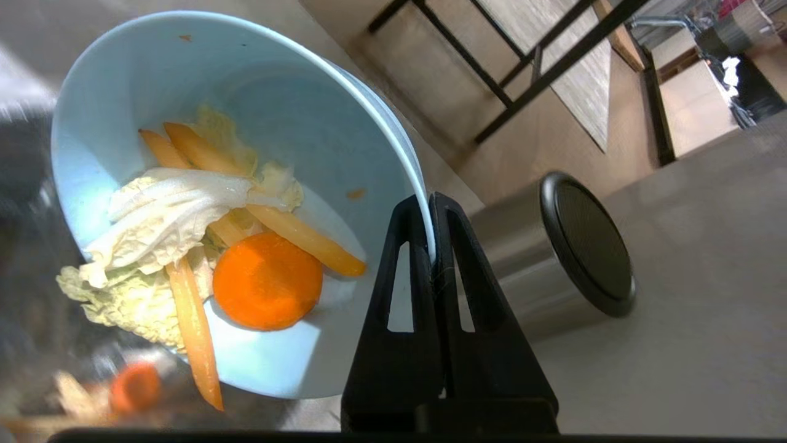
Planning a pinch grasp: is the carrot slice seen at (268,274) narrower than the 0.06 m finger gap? yep
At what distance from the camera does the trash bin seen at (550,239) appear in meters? 0.456 m
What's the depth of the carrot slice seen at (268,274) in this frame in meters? 0.160 m
